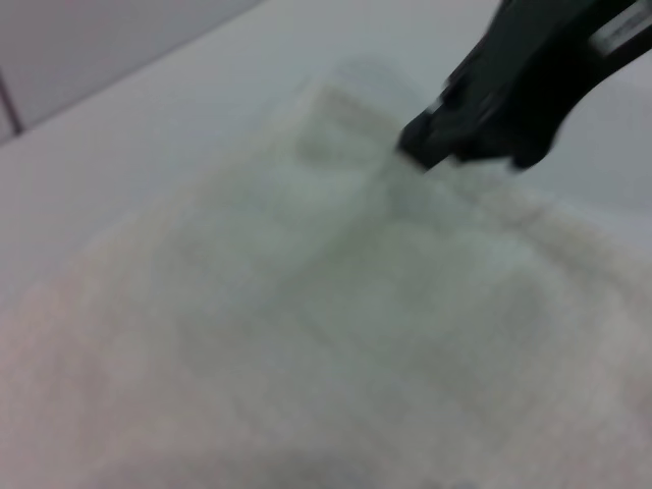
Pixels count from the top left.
Question: Please tell me the depth of the towel at (x=307, y=337) as seen from the camera.
Answer: 270 mm.

